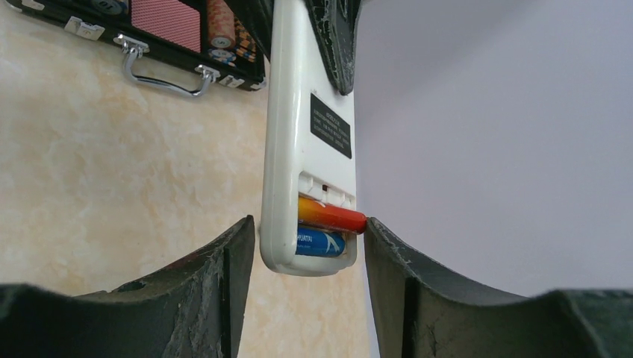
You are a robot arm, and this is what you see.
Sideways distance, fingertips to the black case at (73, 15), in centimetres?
That's 22.7cm left.
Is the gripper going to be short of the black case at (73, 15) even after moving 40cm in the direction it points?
No.
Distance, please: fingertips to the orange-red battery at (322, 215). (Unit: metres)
Around 0.027m to the orange-red battery at (322, 215).
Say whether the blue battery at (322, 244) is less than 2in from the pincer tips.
Yes.
